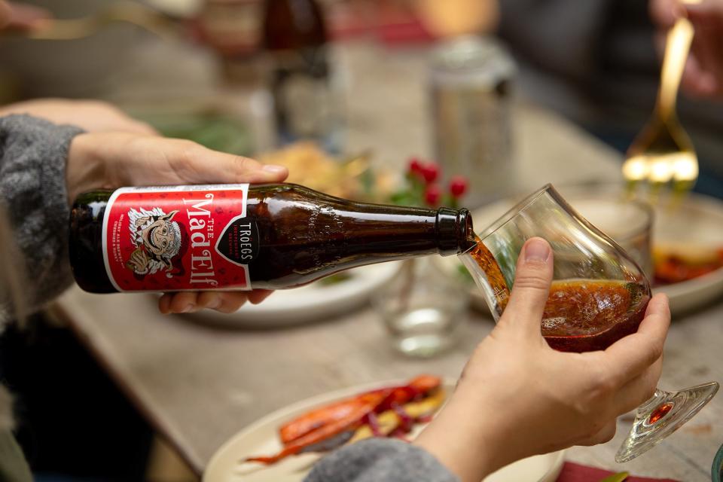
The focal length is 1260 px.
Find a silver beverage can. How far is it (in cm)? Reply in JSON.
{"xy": [473, 114], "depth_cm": 103.1}
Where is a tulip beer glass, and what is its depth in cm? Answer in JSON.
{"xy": [581, 300], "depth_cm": 66.7}
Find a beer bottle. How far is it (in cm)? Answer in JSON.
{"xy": [244, 238], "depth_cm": 69.9}
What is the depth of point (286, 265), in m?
0.732
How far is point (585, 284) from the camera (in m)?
0.674
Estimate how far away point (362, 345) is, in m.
0.888
